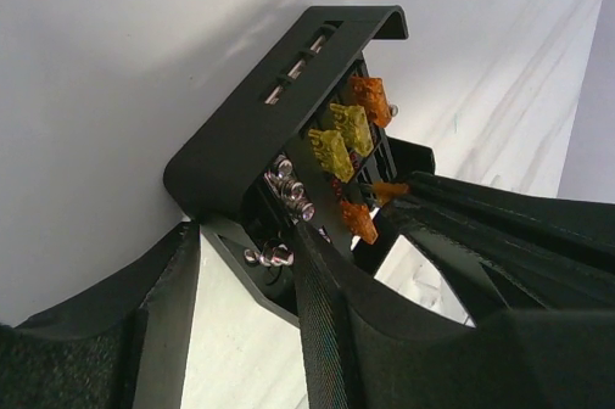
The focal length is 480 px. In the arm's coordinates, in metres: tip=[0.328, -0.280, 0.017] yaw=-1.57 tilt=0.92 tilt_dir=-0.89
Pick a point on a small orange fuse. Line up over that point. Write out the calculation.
Small orange fuse: at (368, 88)
Spot straight below the gripper: (224, 225)
Gap right in the image ≈ 0.037 m
Gap up in the image ≈ 0.042 m
Image right, in the arm's axes = (cos(yaw), sin(yaw)) = (cos(-1.57), sin(-1.57)) = (0.001, -1.000)
Image up, in the arm's axes = (-sin(yaw), cos(yaw)) = (1.000, 0.001)
Move = gap right × image right + gap up × image up = 0.037 × (0.001, -1.000) + 0.042 × (1.000, 0.001) = (0.042, -0.037) m
Target = tip + move = (0.328, -0.280) + (0.042, -0.037) = (0.370, -0.317) m
Length of the move = √(0.042² + (-0.037)²) = 0.056 m
Already lined up (within 0.02 m)? 0.056 ≥ 0.02, so no
